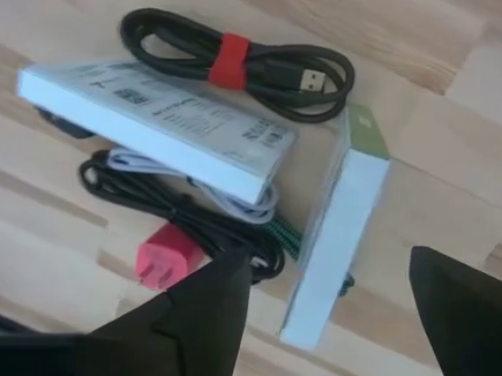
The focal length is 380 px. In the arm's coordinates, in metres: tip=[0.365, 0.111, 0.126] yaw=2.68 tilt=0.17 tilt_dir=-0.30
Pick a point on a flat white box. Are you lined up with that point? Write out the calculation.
Flat white box: at (158, 123)
Going straight down, the gripper lands at: (337, 225)
Error right in the picture: about -0.082 m
Error up in the picture: about 0.025 m
Picture right, in the arm's axes = (cos(yaw), sin(yaw)) = (cos(2.68), sin(2.68)) = (-0.895, 0.445)
Picture up, in the arm's axes = (-sin(yaw), cos(yaw)) = (-0.445, -0.895)
Move = error right * picture right + error up * picture up = -0.082 * (-0.895, 0.445) + 0.025 * (-0.445, -0.895) = (0.062, -0.059) m
Goal = tip + move = (0.365, 0.111) + (0.062, -0.059) = (0.427, 0.052) m
Distance to move = sqrt(0.062^2 + (-0.059)^2) = 0.086 m
Lined up (within 0.02 m)? 0.086 >= 0.02, so no
